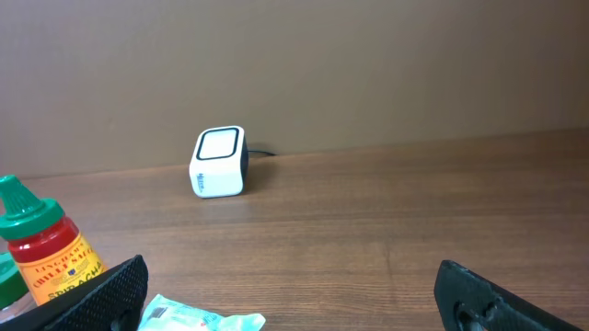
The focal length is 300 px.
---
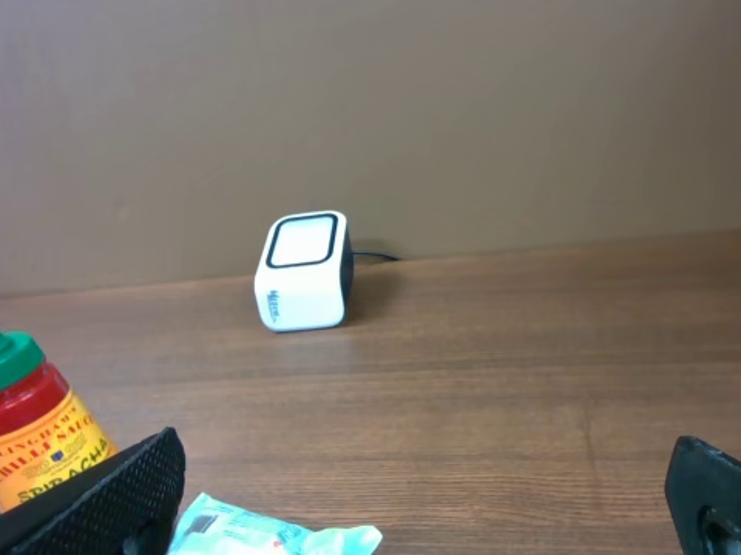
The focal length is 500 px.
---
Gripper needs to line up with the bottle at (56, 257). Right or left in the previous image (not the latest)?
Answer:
left
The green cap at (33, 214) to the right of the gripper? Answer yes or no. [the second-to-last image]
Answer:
No.
